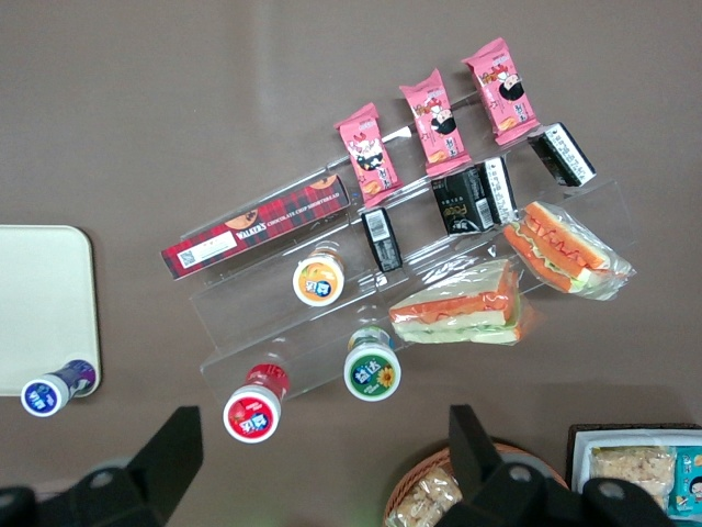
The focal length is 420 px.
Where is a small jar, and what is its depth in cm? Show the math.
Location: (371, 368)
Endpoints: (344, 363), (399, 363)
Span in the image = 399 − 344 = 55 px
Actual span ≈ 5.3 cm
Depth = focal length × actual span ÷ span in the image = 420 × 5.3 ÷ 55 = 40.5 cm
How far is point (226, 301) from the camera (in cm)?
61.6
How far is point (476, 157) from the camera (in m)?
0.60
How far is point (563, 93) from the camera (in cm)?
59.0
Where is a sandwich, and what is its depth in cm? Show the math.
Location: (472, 306)
Endpoints: (402, 301), (519, 301)
Span in the image = 519 − 402 = 117 px
Actual span ≈ 12.0 cm
Depth = focal length × actual span ÷ span in the image = 420 × 12.0 ÷ 117 = 43.1 cm
